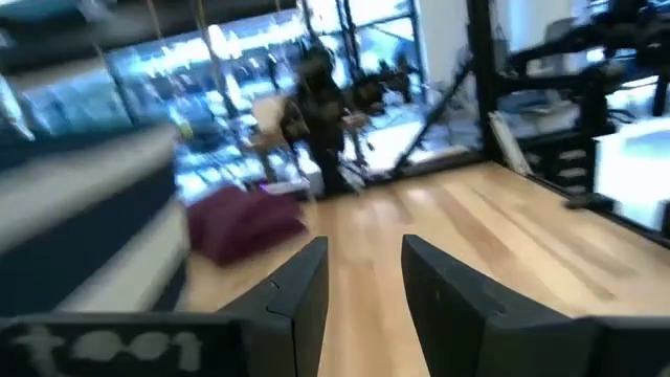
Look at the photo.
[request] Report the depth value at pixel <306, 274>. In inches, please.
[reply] about 3.0 inches
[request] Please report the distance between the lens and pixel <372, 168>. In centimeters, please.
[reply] about 81.9 centimeters
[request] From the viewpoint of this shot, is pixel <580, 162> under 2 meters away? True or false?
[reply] true
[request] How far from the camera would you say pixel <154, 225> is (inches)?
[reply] about 13.6 inches
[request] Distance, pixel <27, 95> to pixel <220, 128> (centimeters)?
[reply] about 188.5 centimeters
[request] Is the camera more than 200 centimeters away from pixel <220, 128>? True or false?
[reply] true
